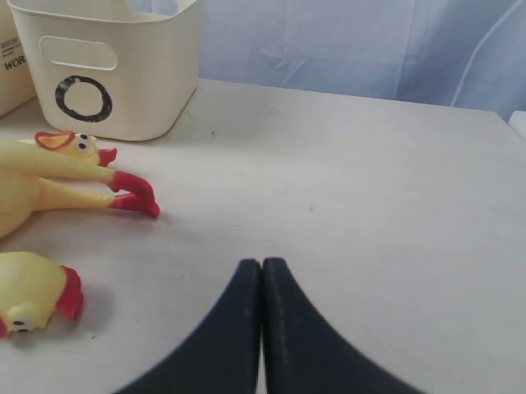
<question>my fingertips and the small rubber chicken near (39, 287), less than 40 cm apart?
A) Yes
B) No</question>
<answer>A)</answer>
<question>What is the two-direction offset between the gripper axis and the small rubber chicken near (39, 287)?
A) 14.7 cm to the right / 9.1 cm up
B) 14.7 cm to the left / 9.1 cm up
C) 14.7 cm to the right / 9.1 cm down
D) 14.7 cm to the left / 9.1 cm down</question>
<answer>D)</answer>
